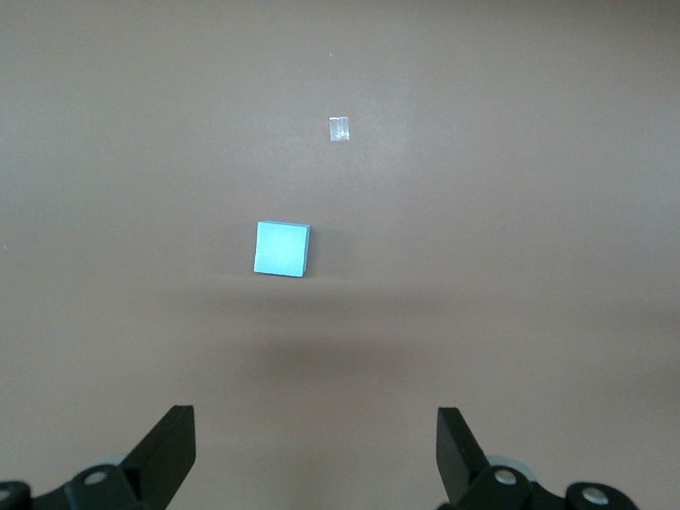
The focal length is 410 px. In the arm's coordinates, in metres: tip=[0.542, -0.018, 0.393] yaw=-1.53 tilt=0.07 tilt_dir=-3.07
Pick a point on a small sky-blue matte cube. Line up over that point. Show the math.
Small sky-blue matte cube: pixel (282, 247)
Spot straight below the gripper: (335, 259)
Offset right in the picture ≈ -0.063 m
Offset up in the picture ≈ 0.025 m
Picture right, in the arm's axes = (cos(yaw), sin(yaw)) = (cos(-1.53), sin(-1.53)) = (0.041, -0.999)
Picture up, in the arm's axes = (-sin(yaw), cos(yaw)) = (0.999, 0.041)
Move = offset right × picture right + offset up × picture up = -0.063 × (0.041, -0.999) + 0.025 × (0.999, 0.041) = (0.022, 0.064) m
New position = tip + move = (0.542, -0.018) + (0.022, 0.064) = (0.564, 0.046) m
Length of the move = √(0.022² + 0.064²) = 0.068 m
Lined up already (within 0.02 m)? 0.068 ≥ 0.02, so no
